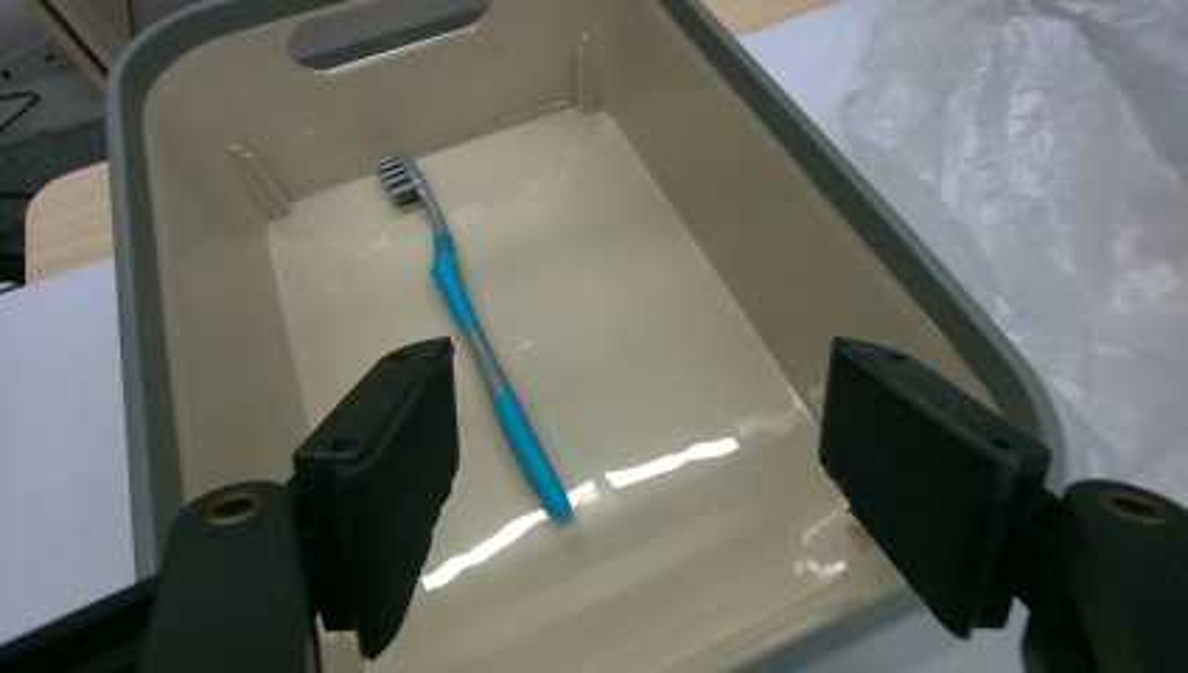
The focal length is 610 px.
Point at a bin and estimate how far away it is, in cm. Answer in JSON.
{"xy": [682, 245], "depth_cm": 26.3}
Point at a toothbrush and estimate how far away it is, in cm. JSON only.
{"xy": [407, 186], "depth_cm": 27.0}
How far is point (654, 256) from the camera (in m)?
0.260
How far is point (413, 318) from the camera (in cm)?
25.0
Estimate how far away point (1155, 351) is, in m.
0.236
